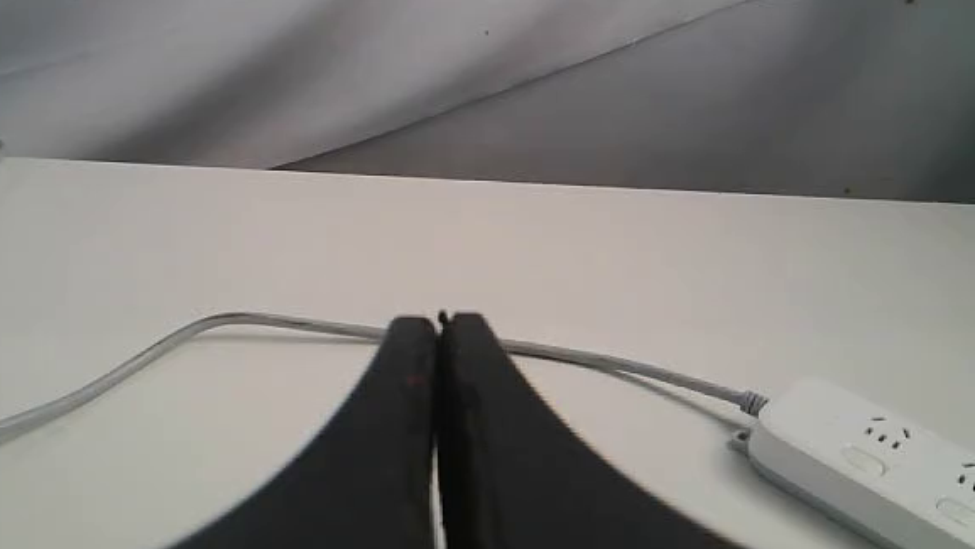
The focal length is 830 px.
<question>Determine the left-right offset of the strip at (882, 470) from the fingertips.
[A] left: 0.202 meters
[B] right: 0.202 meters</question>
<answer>[B] right: 0.202 meters</answer>
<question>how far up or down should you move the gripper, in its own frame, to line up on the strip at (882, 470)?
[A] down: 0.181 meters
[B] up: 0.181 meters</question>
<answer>[A] down: 0.181 meters</answer>
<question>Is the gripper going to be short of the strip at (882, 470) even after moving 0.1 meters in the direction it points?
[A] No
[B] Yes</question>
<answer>[B] Yes</answer>
